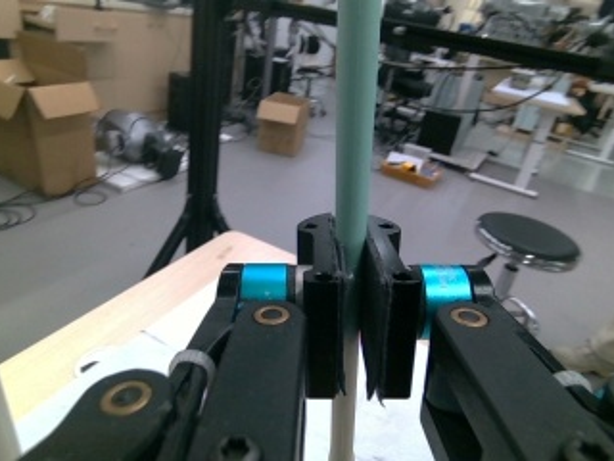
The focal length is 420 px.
**Question:** please estimate depth for the point at <123, 421>
(Unit: m) Just the number.
**Answer:** 0.05

**Question:** Does the gap between the lens and the point at <306, 202> exceed 2m?
**Answer:** Yes

**Question:** Range to the teal handle located at <357, 116>? (Unit: m) Just the number.
**Answer:** 0.08

